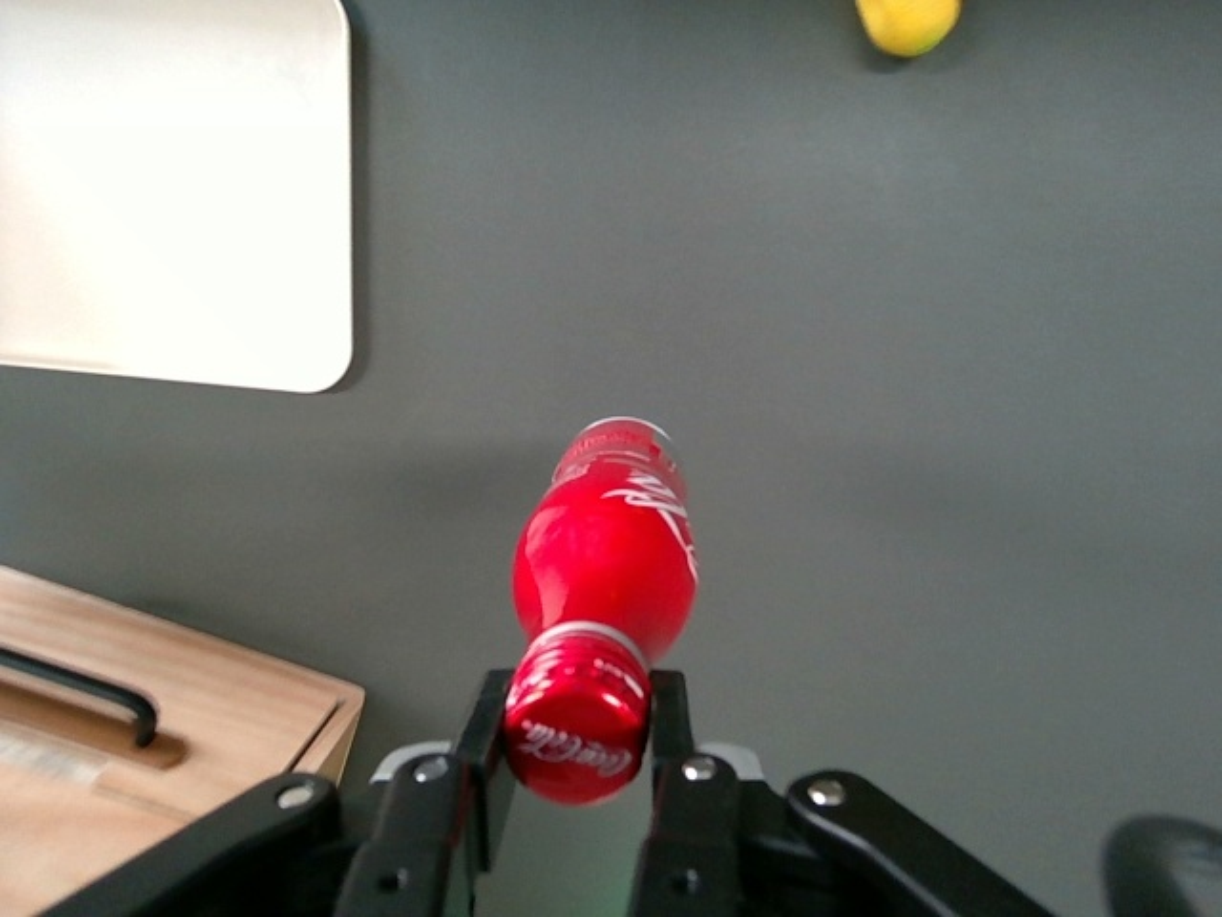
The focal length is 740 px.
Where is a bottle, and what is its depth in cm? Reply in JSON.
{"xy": [604, 562], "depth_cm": 16.8}
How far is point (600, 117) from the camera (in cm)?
47.3
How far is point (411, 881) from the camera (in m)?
0.083
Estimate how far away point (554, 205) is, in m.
0.486
